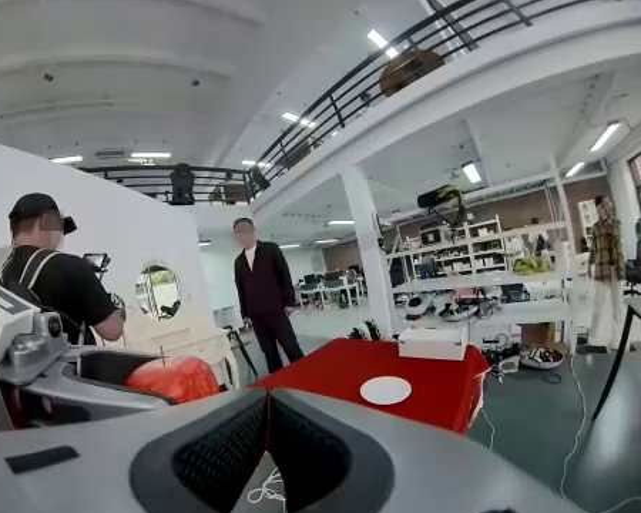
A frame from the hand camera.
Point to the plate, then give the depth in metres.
(x=385, y=392), 0.6 metres
